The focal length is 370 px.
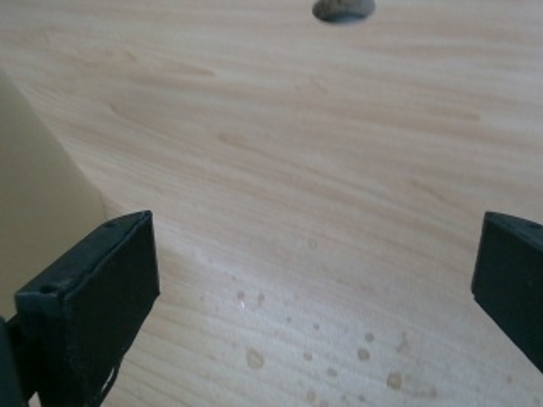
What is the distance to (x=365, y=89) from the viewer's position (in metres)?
0.235

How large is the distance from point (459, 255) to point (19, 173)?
0.188 metres

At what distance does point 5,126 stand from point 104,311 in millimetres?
105

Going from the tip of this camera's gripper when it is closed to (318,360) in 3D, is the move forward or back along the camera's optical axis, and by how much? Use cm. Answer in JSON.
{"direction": "forward", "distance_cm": 3.8}

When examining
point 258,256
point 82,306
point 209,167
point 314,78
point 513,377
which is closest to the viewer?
point 82,306

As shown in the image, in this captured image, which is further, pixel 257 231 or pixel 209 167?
pixel 209 167

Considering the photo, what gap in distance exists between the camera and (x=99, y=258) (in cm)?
7.2

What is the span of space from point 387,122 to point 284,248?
100 millimetres

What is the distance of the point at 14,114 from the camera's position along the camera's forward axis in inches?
5.59

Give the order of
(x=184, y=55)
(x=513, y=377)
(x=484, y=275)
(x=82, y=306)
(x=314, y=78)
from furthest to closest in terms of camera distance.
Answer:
1. (x=184, y=55)
2. (x=314, y=78)
3. (x=513, y=377)
4. (x=484, y=275)
5. (x=82, y=306)

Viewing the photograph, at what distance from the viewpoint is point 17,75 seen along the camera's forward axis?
30.3 centimetres

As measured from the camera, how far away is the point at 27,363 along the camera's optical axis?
6.1 cm

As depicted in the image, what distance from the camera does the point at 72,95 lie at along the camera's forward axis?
0.276m

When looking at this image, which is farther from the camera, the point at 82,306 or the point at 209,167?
the point at 209,167

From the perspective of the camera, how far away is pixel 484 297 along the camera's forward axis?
0.088 m

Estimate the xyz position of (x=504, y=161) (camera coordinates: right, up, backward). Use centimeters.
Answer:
(12.3, 2.2, -19.0)

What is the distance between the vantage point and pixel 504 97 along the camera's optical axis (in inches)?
8.44

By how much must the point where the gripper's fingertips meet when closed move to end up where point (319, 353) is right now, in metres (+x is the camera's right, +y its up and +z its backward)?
(0.008, -0.056, -0.040)

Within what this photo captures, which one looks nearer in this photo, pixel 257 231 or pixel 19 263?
pixel 19 263

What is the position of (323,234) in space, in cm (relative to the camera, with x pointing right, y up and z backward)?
(2.6, -1.6, -18.2)

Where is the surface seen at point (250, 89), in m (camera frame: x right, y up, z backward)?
(-0.014, 0.078, -0.251)

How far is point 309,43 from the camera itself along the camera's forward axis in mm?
271

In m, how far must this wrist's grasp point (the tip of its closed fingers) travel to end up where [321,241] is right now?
0.070

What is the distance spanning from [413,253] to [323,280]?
44 mm

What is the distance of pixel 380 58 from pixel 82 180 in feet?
0.664

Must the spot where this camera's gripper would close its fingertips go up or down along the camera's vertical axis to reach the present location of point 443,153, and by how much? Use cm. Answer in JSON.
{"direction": "up", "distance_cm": 3.4}

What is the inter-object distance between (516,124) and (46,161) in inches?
9.45
